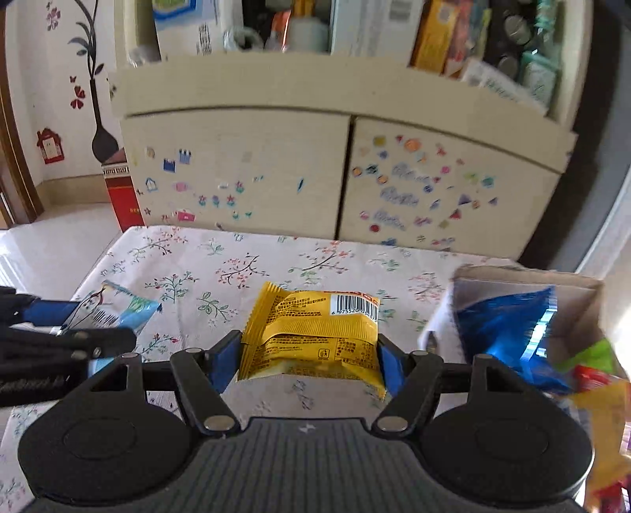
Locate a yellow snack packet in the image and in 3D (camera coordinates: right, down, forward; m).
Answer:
(316,336), at (0.004, 0.029, 0.124)

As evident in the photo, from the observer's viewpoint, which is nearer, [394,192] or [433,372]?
[433,372]

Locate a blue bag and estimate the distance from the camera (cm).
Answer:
[505,332], 15.1 cm

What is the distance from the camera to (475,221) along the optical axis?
31.1 cm

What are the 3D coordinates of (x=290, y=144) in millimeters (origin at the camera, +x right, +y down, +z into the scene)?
(-17, -125, 276)

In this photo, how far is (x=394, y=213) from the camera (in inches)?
12.55

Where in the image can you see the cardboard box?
(584, 300)

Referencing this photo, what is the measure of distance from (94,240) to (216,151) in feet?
2.462

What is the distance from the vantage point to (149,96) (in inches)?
9.51

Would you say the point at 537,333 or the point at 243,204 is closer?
the point at 537,333

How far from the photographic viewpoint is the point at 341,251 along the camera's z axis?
1.091 ft

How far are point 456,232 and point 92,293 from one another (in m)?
0.378

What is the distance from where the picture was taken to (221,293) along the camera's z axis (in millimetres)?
275

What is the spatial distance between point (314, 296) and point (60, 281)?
2.804 feet

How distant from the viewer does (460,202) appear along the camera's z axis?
297mm

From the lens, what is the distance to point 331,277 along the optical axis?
30.0cm

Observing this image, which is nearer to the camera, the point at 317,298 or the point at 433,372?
the point at 433,372

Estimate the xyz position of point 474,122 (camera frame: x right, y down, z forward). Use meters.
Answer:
(0.167, -0.147, 0.233)

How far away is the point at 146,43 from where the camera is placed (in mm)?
228

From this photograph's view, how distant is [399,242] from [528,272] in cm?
18.2
